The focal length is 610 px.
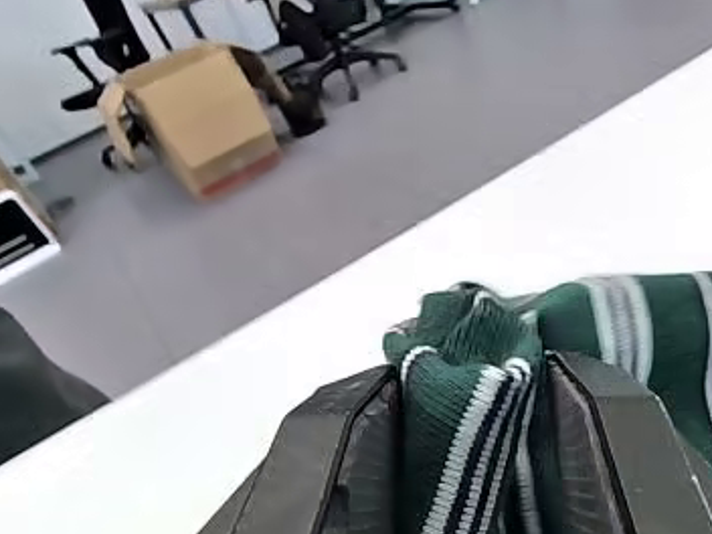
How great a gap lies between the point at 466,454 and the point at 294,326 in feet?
0.783

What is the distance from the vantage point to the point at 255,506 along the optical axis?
0.063 meters

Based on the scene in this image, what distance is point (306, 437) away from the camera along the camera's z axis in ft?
0.235

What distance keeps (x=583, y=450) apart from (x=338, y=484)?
2.9 centimetres

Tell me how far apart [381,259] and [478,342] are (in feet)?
0.785

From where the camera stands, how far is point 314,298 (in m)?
0.332

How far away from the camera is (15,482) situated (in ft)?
1.010

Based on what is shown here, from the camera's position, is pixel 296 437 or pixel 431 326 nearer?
pixel 296 437

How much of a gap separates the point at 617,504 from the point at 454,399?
0.104 feet

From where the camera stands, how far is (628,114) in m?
0.370

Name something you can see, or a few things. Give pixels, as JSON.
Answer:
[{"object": "brown cardboard box", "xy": [193, 116]}]

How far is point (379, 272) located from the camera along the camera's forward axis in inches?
12.99

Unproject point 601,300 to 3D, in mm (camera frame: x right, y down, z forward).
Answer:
(47, 6, 113)

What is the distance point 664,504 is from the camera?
5.6 centimetres

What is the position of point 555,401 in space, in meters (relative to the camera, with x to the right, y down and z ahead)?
(0.028, 0.019, 0.082)

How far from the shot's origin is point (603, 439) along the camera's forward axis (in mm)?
64
